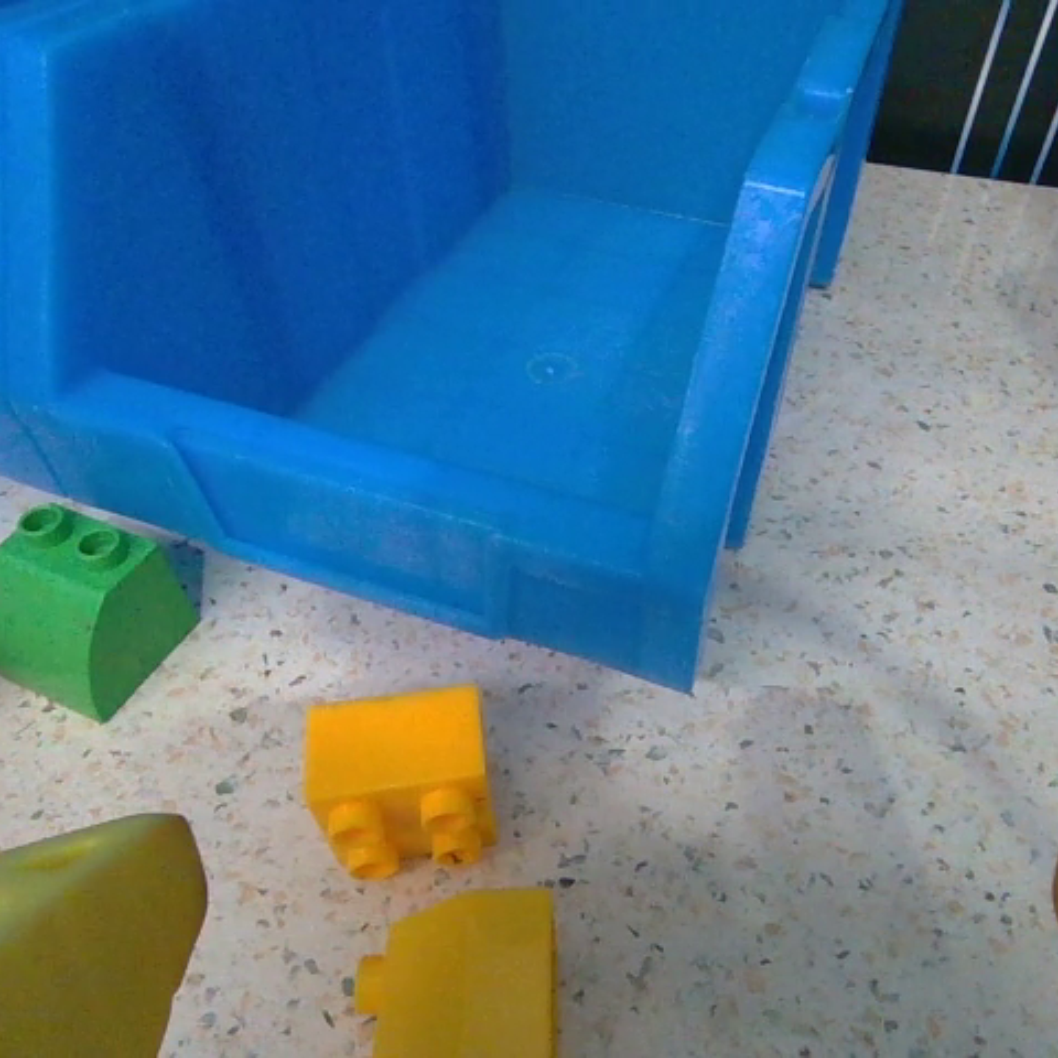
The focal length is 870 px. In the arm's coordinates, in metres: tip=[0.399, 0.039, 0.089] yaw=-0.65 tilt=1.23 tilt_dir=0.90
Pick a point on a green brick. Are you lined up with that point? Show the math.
Green brick: at (84, 605)
Going straight down, the gripper lands at: (605, 1051)
Gap right in the image: about -0.109 m
Gap up in the image: about 0.074 m
Image right, in the arm's axes = (cos(yaw), sin(yaw)) = (cos(-0.65), sin(-0.65)) = (0.796, -0.605)
Image up, in the arm's axes = (-sin(yaw), cos(yaw)) = (0.605, 0.796)
Move = gap right * image right + gap up * image up = -0.109 * (0.796, -0.605) + 0.074 * (0.605, 0.796) = (-0.042, 0.125) m
Goal = tip + move = (0.399, 0.039) + (-0.042, 0.125) = (0.357, 0.164) m
Distance to move = sqrt((-0.042)^2 + 0.125^2) = 0.132 m
Lined up (within 0.02 m)? 0.132 >= 0.02, so no
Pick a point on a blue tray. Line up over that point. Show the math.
Blue tray: at (393, 298)
Going straight down, the gripper lands at: (605, 1051)
Gap right in the image: about -0.074 m
Gap up in the image: about 0.225 m
Image right, in the arm's axes = (cos(yaw), sin(yaw)) = (cos(-0.65), sin(-0.65)) = (0.796, -0.605)
Image up, in the arm's axes = (-sin(yaw), cos(yaw)) = (0.605, 0.796)
Move = gap right * image right + gap up * image up = -0.074 * (0.796, -0.605) + 0.225 * (0.605, 0.796) = (0.077, 0.224) m
Goal = tip + move = (0.399, 0.039) + (0.077, 0.224) = (0.476, 0.263) m
Distance to move = sqrt(0.077^2 + 0.224^2) = 0.237 m
Lined up already (within 0.02 m)? 0.237 >= 0.02, so no
